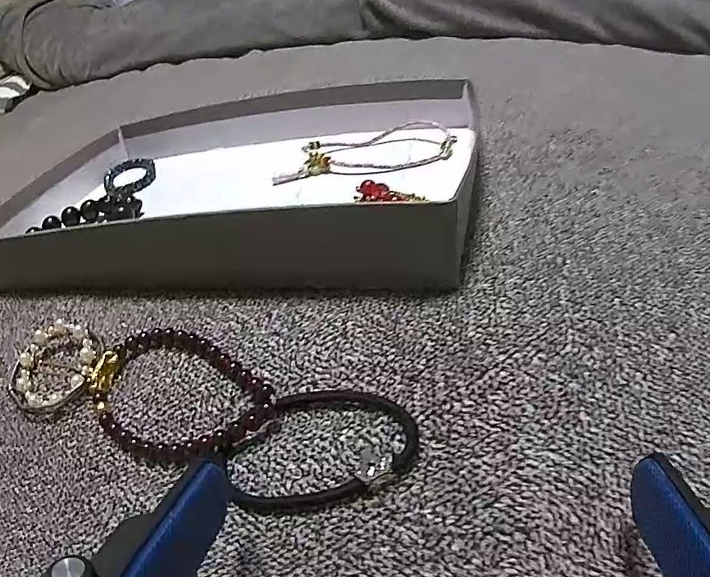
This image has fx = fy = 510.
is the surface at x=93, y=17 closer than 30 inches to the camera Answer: nope
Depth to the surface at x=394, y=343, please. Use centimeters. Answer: roughly 16.7 centimeters
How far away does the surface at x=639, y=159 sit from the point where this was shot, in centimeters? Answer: roughly 26.1 centimeters
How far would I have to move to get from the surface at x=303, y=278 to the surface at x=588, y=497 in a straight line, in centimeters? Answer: roughly 12.7 centimeters
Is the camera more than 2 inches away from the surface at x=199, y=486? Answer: yep
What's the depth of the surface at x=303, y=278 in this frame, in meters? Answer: roughly 0.193 meters
